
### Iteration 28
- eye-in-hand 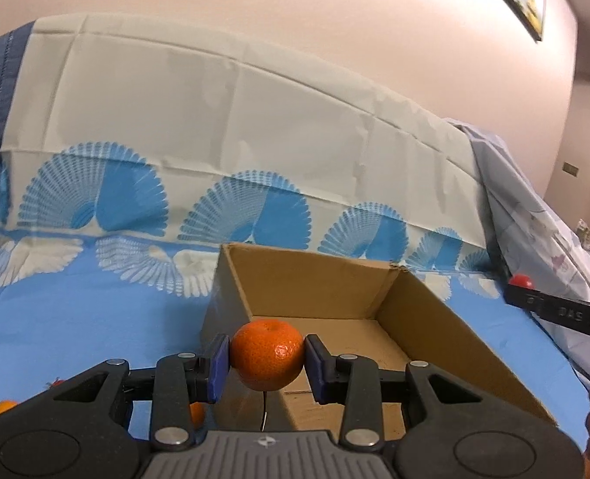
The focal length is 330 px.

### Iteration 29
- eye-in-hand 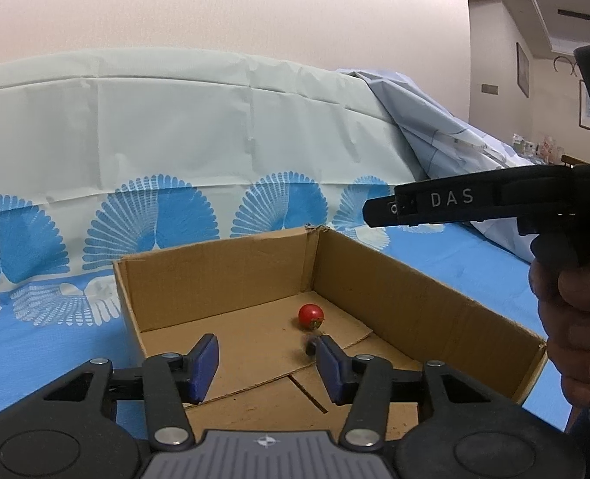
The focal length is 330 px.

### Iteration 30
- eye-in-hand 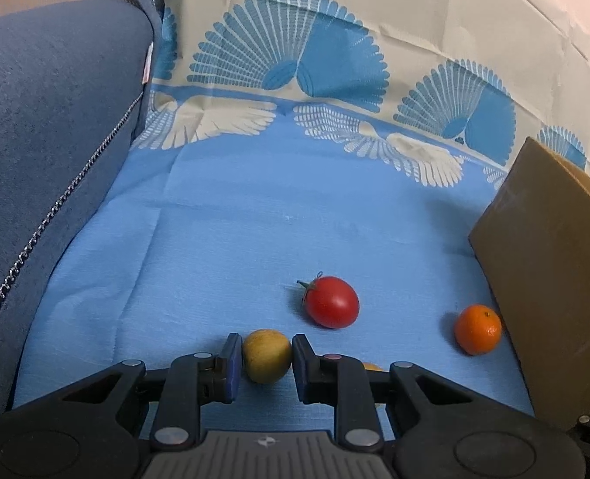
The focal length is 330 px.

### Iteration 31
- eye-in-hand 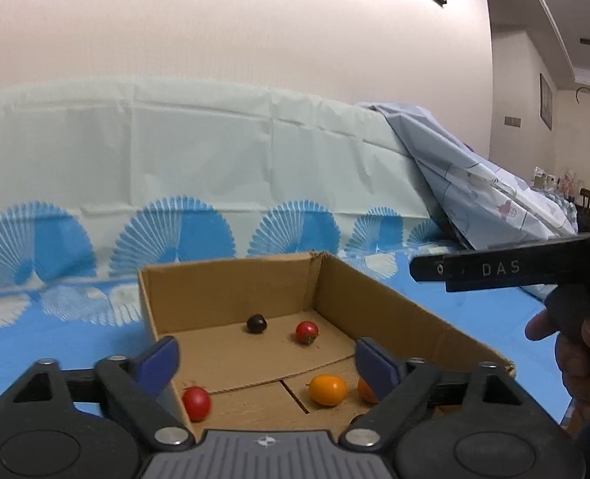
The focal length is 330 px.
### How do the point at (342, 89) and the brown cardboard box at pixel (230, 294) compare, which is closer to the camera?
the brown cardboard box at pixel (230, 294)

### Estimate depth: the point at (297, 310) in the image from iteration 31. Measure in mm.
525 mm

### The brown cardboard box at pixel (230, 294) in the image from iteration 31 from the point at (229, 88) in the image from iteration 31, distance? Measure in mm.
497 mm

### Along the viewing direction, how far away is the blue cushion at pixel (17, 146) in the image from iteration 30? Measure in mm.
120 mm

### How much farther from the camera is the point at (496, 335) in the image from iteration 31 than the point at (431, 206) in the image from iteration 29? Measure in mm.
401 mm

